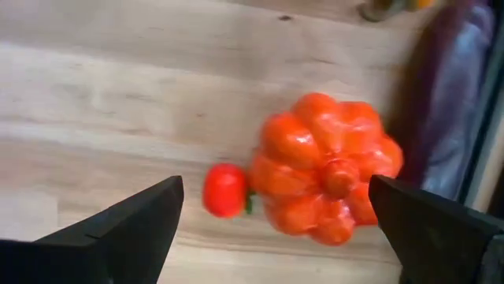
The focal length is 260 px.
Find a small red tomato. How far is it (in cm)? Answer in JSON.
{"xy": [225, 189], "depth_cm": 16.3}
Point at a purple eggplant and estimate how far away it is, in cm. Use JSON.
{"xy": [453, 102], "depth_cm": 14.6}
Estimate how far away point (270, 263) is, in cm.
19.1
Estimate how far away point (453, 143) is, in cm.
14.6
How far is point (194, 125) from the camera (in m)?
0.17
